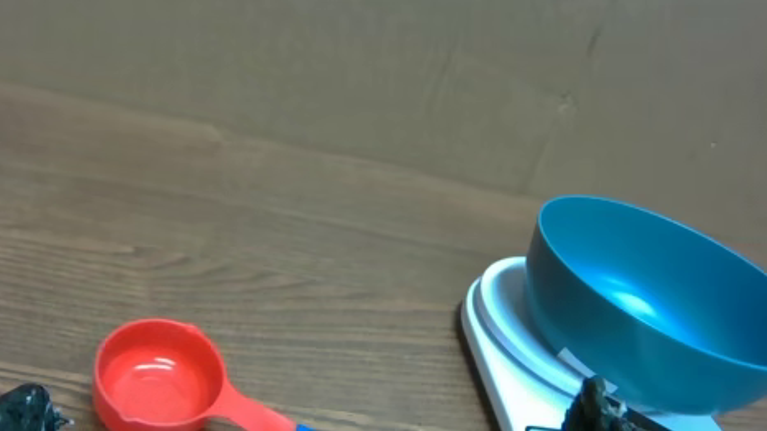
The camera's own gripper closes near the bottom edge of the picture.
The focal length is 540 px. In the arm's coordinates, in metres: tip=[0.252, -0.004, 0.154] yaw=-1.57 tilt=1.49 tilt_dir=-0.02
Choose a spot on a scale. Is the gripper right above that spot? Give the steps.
Scale: at (497, 318)
Going straight down, the gripper lands: below the image
Offset right in the image ≈ 0.154 m
Offset up in the image ≈ 0.209 m
Image right, in the arm's axes = (cos(yaw), sin(yaw)) = (cos(-1.57), sin(-1.57)) = (0.001, -1.000)
Image up, in the arm's axes = (-sin(yaw), cos(yaw)) = (1.000, 0.001)
Move = offset right × image right + offset up × image up = 0.154 × (0.001, -1.000) + 0.209 × (1.000, 0.001) = (0.209, -0.154) m
New position = tip + move = (0.252, -0.004) + (0.209, -0.154) = (0.461, -0.158) m
Distance to move = √(0.209² + (-0.154)²) = 0.260 m
Lined up (within 0.02 m)? 0.260 ≥ 0.02, so no
